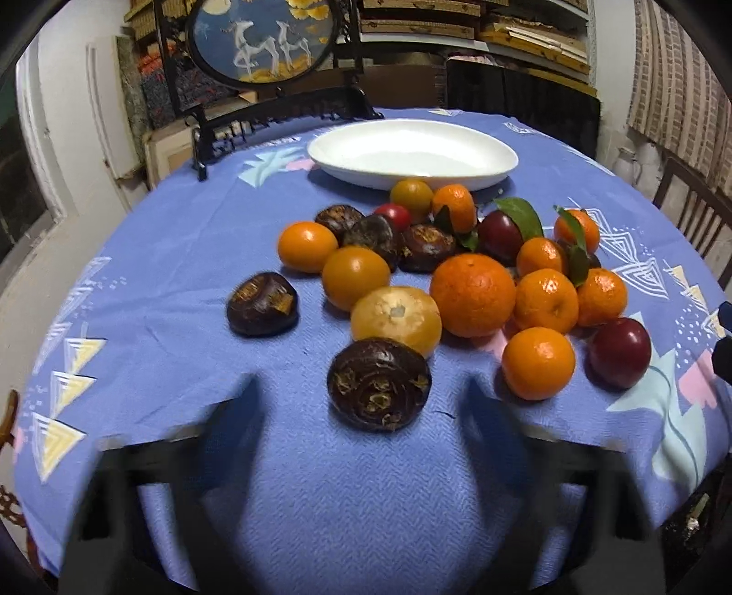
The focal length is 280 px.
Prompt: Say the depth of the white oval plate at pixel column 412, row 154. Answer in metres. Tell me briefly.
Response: About 0.346 m from the camera.

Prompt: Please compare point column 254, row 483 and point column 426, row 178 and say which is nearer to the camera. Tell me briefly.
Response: Point column 254, row 483, by the look of it.

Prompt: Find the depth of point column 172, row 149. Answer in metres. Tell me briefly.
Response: It's 1.014 m away.

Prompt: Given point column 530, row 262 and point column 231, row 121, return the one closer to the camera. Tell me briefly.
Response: The nearer one is point column 530, row 262.

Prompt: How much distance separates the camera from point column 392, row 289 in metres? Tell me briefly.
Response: That's 0.135 m.

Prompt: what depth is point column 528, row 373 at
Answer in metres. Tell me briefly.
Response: The camera is 0.103 m from point column 528, row 373.

